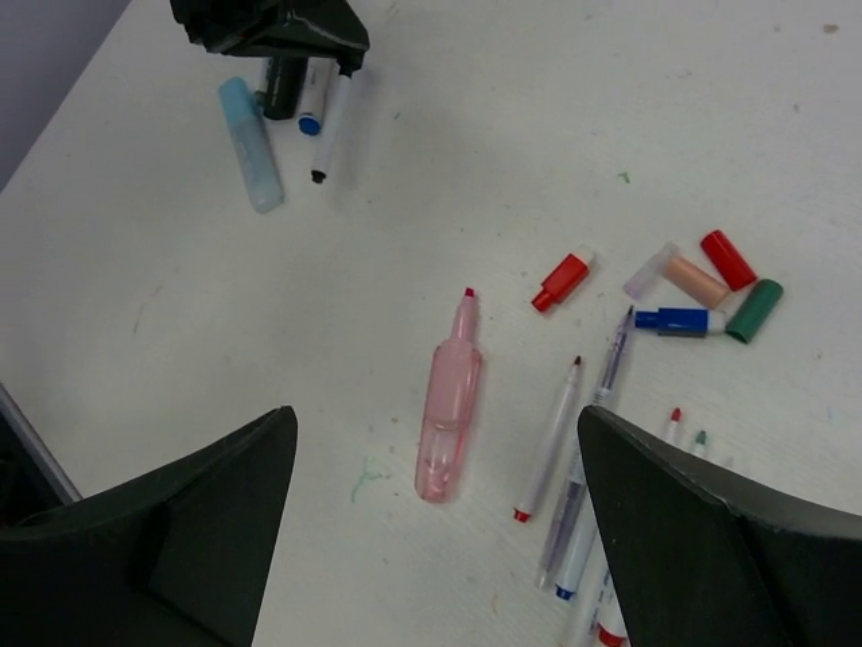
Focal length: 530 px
Q: Judging by the image, how wide do you think the pink highlighter located at (453, 380) is? Answer in cm.
A: 2.7 centimetres
Q: Which one is farther, camera-wise: the pink highlighter located at (453, 380) or the light blue cap located at (237, 101)?
A: The light blue cap
Q: Report the longest visible dimension of the pink highlighter located at (453, 380). Answer in cm.
A: 11.8 centimetres
Q: The light blue cap located at (237, 101) and the pink highlighter located at (453, 380): distance? Answer in cm.
A: 27.6 centimetres
